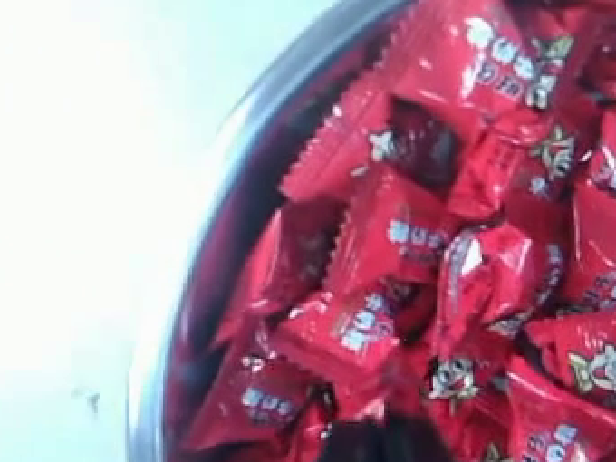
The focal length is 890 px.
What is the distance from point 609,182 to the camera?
0.600 ft

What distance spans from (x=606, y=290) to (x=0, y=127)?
0.151 metres

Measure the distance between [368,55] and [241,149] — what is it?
0.031 metres

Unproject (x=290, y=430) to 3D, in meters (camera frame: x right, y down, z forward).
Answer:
(-0.004, 0.048, 0.214)

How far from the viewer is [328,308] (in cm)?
19.5

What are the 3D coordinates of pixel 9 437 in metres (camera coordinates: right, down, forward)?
(-0.079, 0.055, 0.247)

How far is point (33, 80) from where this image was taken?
0.740 feet

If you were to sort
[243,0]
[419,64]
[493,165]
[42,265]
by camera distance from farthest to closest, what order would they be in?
[42,265] > [243,0] > [493,165] > [419,64]

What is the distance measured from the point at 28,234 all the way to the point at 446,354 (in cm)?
11.3

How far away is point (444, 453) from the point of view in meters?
0.103

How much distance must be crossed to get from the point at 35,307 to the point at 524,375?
127mm

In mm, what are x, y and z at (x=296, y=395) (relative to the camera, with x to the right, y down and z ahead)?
(-3, 38, 206)

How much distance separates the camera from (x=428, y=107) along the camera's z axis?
0.188 m

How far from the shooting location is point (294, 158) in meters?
0.189

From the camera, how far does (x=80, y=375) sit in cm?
24.0

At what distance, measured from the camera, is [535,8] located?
0.164m

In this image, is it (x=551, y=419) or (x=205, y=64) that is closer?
(x=551, y=419)

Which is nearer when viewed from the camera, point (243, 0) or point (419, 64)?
point (419, 64)

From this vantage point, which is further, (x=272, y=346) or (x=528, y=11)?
(x=272, y=346)

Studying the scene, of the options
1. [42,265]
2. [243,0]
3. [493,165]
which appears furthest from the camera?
[42,265]

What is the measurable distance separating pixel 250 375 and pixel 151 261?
1.90 inches

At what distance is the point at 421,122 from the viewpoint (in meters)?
0.194

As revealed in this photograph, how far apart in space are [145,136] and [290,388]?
0.234 feet
